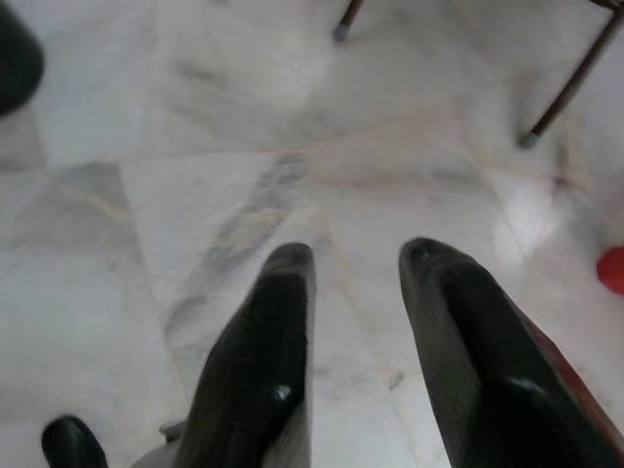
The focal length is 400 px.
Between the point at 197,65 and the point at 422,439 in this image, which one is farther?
the point at 197,65

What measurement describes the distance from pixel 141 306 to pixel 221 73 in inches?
19.49

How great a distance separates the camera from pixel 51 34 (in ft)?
2.804

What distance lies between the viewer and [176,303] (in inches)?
26.91

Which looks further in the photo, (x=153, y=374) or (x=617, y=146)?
(x=617, y=146)

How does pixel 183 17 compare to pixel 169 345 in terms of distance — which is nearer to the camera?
pixel 169 345

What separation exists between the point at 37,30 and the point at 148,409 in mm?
828

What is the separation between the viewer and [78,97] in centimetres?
82.5

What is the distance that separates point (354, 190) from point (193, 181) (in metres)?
0.303

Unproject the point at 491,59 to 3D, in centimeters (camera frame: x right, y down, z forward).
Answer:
(39.6, -37.4, 85.3)

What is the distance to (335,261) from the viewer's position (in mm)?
704

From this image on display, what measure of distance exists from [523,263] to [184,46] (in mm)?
816

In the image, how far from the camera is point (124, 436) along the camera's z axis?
0.639m

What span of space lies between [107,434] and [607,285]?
0.919 metres

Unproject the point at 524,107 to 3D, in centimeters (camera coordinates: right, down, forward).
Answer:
(45.6, -26.4, 83.5)

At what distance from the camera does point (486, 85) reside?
0.843 metres

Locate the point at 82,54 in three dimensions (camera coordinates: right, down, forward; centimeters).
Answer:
(-49.1, -38.2, 84.6)

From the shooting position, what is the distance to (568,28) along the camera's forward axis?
866mm

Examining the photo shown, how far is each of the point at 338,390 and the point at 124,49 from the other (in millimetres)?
817

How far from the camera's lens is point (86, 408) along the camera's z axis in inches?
25.48

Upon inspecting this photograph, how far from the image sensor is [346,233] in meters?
0.719
